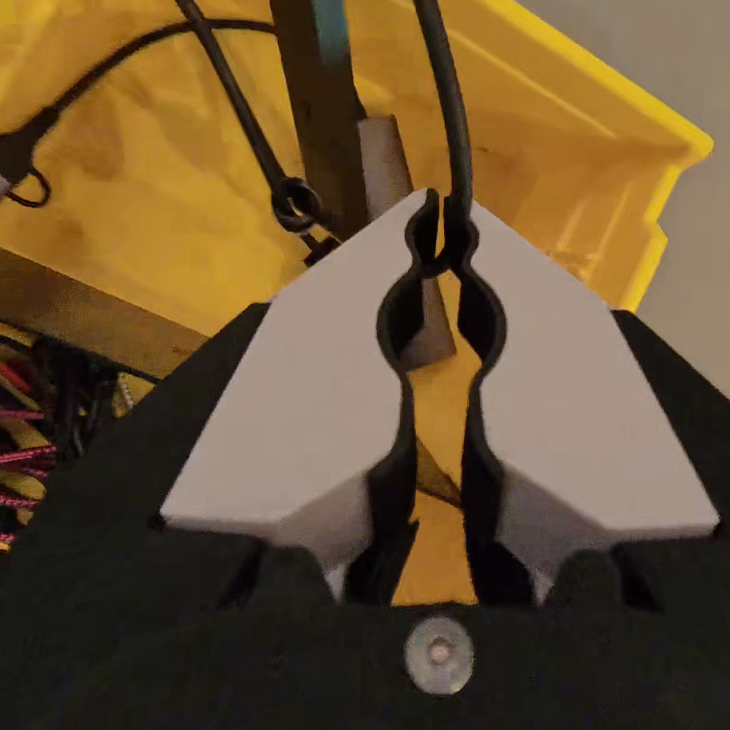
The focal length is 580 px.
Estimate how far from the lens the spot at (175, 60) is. Approximately 0.229 meters.
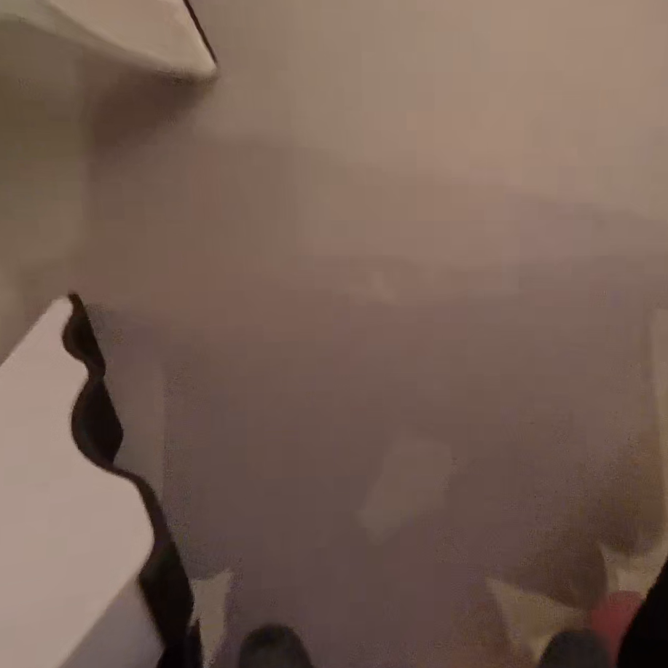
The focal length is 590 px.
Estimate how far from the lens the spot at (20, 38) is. Approximately 0.158 meters.
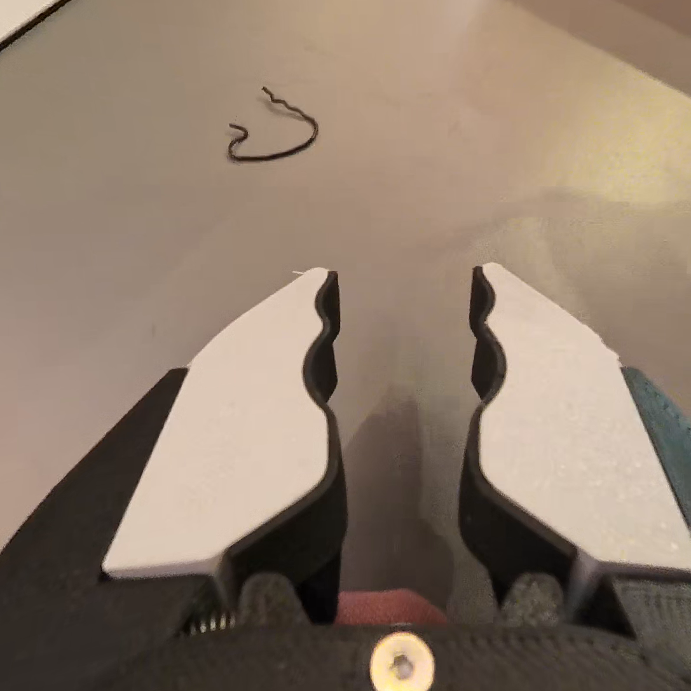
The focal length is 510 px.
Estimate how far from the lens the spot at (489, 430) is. Approximately 0.078 meters.
